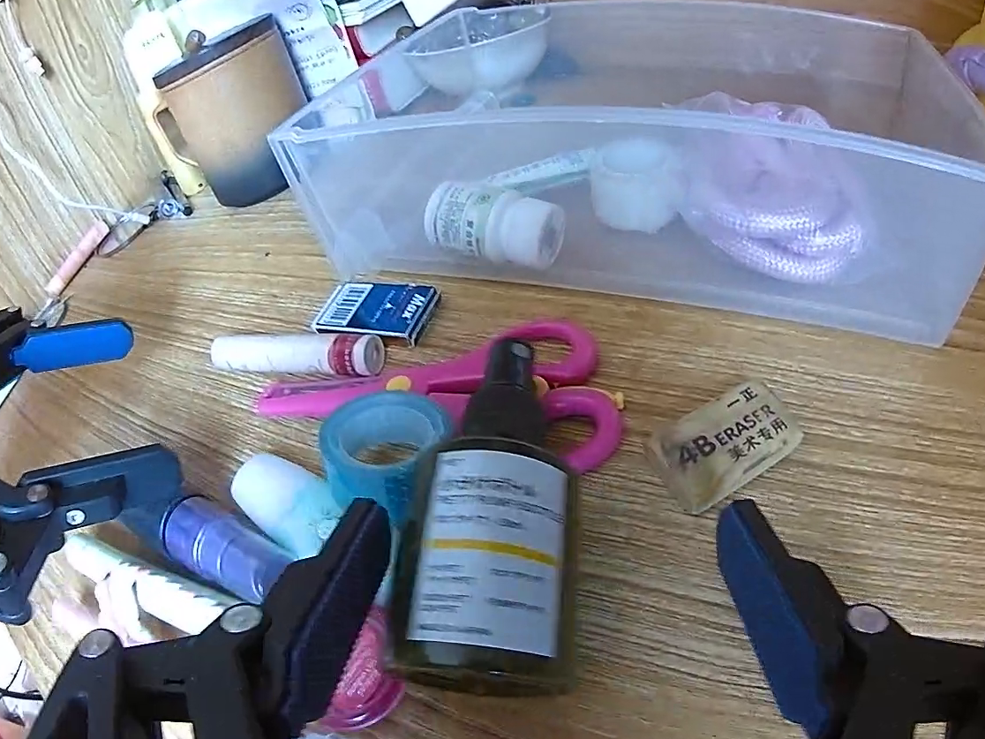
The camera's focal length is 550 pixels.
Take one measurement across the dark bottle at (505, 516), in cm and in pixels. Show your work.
Actual size ≈ 3.4 cm
Endpoints: (411, 514), (576, 518)
Size in pixels = sqrt((576 - 411)^2 + (518 - 514)^2) = 165 px
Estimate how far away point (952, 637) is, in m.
0.099
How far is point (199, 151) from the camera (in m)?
0.280
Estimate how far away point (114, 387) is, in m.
0.221
